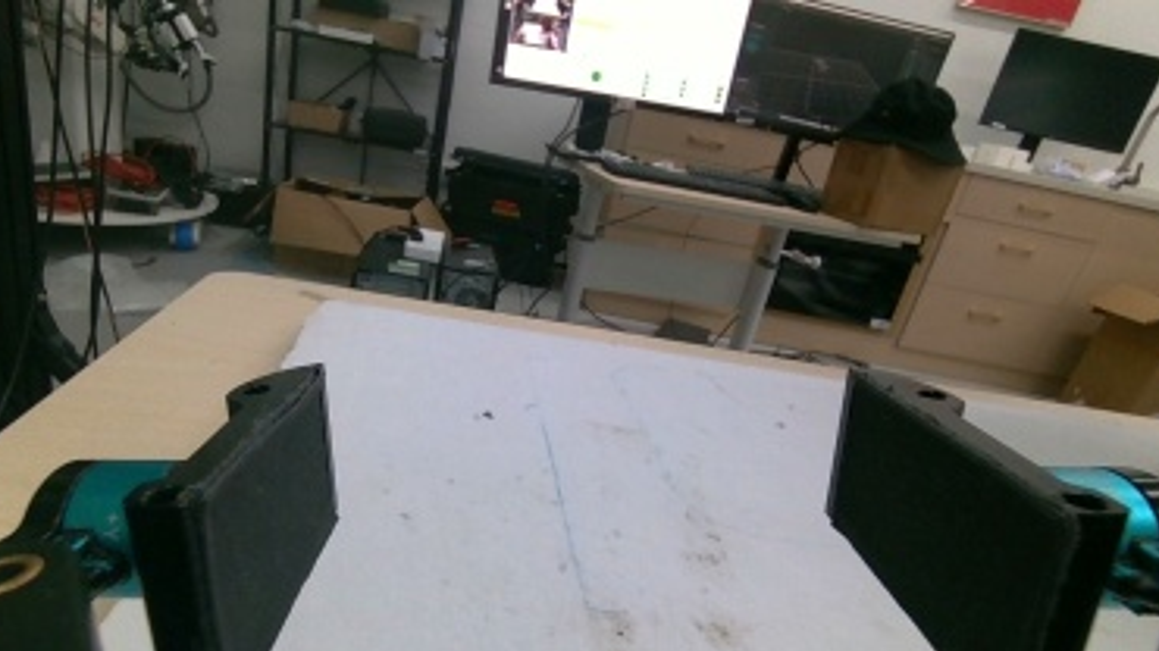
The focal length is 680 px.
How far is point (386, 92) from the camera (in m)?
3.01
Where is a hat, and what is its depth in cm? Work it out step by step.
Pixel: (906, 120)
Opposite edges: (903, 146), (920, 82)
Apparent span = √((920 − 903)² + (146 − 82)²) = 66 px
Real span ≈ 14.5 cm
Distance from the camera = focal length × real span / apparent span = 680 × 14.5 / 66 = 149.4 cm
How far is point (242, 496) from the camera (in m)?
0.07
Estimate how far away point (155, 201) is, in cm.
241.8
